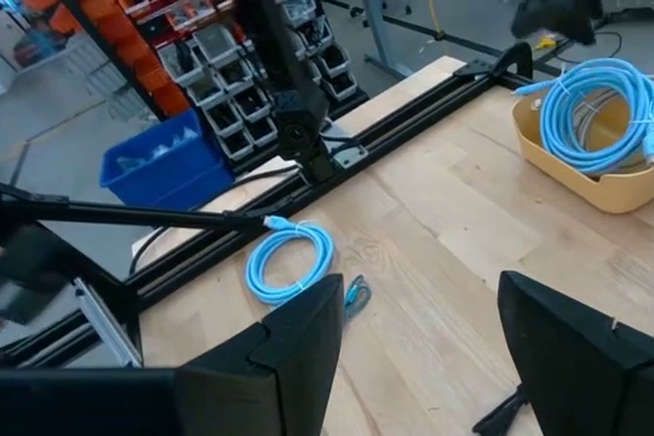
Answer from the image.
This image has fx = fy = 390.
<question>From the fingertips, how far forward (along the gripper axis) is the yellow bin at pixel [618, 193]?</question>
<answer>0.322 metres</answer>
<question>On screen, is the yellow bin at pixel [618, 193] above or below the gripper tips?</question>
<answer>above</answer>
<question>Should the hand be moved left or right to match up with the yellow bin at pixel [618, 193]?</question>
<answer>right</answer>
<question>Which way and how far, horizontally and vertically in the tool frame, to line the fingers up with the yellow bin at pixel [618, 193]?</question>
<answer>right 0.252 metres, then down 0.068 metres</answer>
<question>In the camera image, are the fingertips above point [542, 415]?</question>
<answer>yes</answer>
